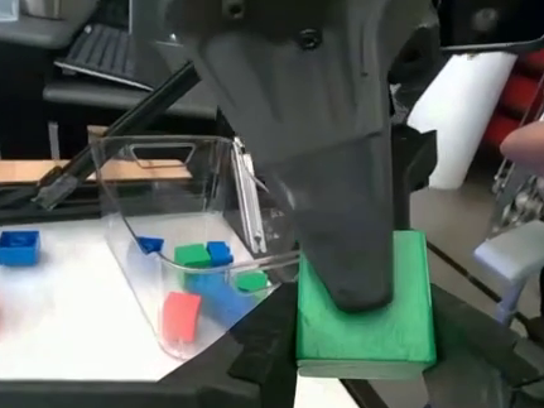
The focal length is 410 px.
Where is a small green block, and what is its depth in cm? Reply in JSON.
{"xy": [195, 252], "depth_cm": 42.8}
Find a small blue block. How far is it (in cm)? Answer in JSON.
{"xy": [18, 244], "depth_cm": 40.2}
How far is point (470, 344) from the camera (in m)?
0.071
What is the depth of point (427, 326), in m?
0.088
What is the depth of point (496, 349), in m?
0.068
